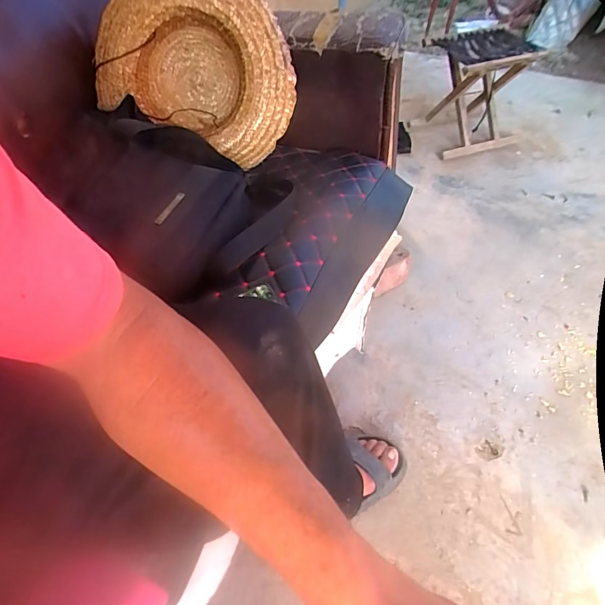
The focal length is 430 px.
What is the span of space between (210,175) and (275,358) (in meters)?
0.443

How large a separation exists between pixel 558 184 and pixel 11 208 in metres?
1.486

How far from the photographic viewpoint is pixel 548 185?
1.318 metres

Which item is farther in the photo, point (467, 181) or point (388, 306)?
point (467, 181)

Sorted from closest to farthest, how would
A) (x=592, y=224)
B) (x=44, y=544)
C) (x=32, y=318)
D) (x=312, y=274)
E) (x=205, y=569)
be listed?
(x=32, y=318)
(x=44, y=544)
(x=205, y=569)
(x=312, y=274)
(x=592, y=224)

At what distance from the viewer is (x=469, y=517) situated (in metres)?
0.741

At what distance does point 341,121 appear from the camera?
0.855 metres

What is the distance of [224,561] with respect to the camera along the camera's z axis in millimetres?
562

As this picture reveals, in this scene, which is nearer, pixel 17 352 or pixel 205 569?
pixel 17 352

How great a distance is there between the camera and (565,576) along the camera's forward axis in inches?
26.86

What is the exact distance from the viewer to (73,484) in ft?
1.289

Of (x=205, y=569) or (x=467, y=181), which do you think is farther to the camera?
(x=467, y=181)

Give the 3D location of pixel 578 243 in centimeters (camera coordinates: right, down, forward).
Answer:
(74.7, -15.9, 116.1)

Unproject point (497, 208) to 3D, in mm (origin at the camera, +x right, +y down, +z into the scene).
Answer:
(571, -275, 1258)

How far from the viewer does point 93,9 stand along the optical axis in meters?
0.742

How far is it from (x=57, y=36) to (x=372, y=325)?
817mm

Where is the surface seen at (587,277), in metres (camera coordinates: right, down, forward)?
(0.718, -0.064, 1.082)

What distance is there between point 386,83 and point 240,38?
0.255 metres

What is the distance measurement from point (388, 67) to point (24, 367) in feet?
2.274

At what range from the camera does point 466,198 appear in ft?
4.270

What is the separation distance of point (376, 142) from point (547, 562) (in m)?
0.786

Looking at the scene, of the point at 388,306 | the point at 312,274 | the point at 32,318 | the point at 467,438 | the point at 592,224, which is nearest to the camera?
the point at 32,318

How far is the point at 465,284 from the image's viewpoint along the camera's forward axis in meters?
1.069
